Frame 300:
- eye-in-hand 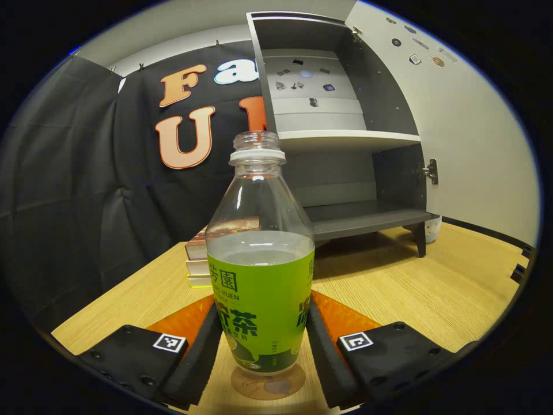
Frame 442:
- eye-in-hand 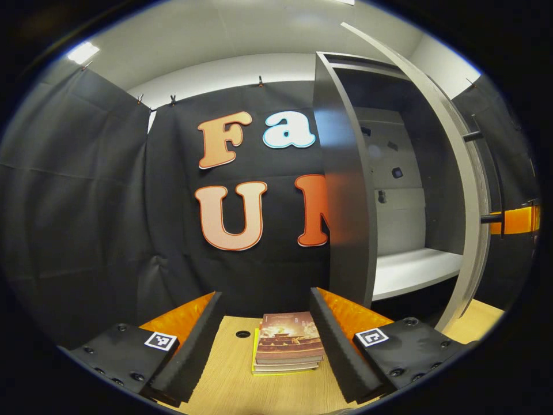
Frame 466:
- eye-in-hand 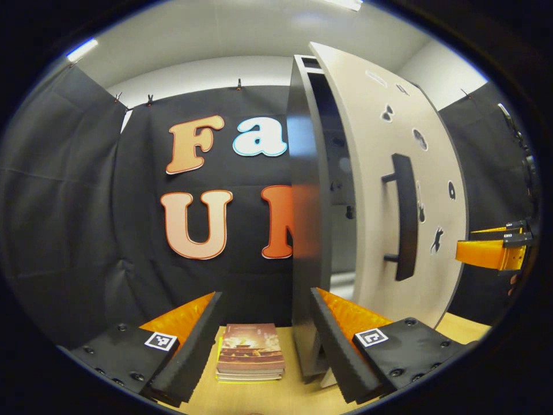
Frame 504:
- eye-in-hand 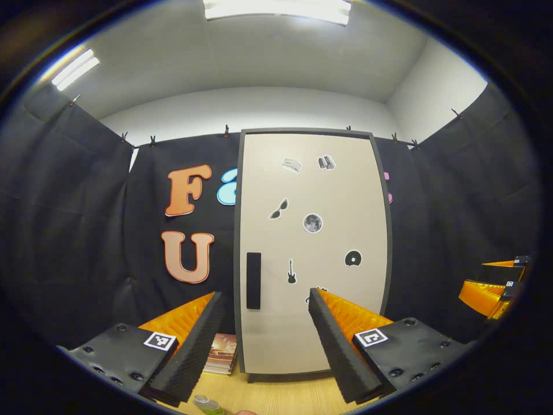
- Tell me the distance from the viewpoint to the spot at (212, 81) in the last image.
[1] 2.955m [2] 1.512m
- 2
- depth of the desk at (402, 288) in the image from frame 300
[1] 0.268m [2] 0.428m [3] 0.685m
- 1
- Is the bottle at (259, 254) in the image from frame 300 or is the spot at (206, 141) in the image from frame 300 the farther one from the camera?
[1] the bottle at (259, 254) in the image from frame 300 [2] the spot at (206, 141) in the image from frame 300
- 2
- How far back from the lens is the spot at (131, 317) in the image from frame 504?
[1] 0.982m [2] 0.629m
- 2
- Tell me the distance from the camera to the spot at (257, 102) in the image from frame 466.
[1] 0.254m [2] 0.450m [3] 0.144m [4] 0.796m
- 4
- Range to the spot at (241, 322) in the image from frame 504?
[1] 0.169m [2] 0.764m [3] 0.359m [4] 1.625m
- 3
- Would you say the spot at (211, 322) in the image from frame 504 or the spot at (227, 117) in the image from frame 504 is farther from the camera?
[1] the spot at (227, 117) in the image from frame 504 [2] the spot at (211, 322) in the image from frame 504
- 1
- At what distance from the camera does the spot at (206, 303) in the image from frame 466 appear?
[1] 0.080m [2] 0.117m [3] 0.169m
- 2
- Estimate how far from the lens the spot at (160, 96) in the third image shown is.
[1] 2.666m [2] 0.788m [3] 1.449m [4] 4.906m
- 2
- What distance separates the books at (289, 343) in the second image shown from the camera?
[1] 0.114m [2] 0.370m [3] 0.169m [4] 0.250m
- 2
